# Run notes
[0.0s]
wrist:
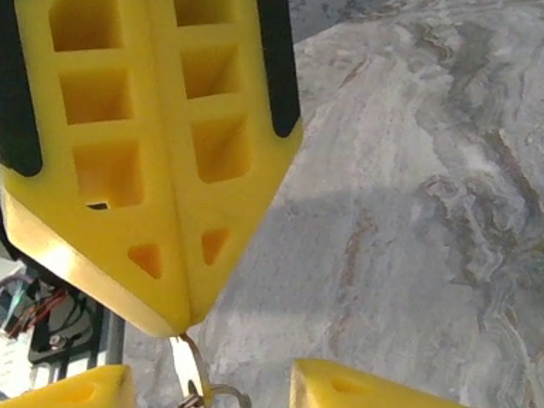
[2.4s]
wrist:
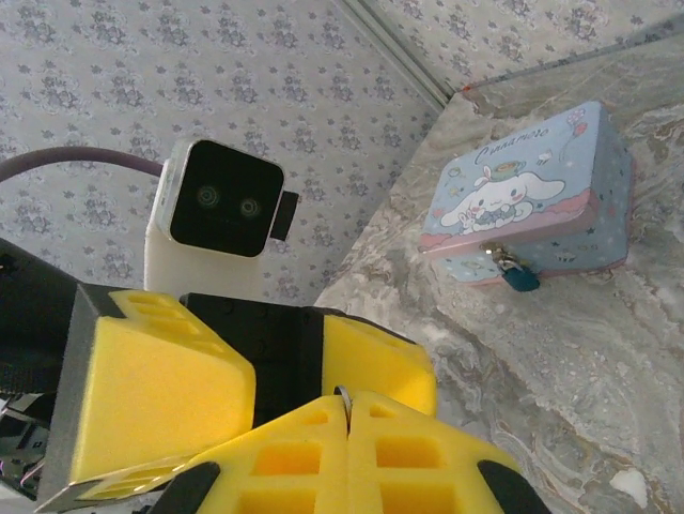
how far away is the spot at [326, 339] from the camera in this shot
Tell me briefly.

Roughly 16.9 cm.

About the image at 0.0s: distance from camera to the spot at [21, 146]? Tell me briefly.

Around 7.5 cm.

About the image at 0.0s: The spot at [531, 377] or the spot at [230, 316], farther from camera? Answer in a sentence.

The spot at [230, 316] lies farther out.

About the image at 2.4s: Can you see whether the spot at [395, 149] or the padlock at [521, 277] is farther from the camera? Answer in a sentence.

It would be the spot at [395, 149].

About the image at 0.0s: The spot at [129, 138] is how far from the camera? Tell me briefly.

8.3 cm or so.

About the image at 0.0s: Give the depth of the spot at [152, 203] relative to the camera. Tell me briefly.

Around 8.5 cm.

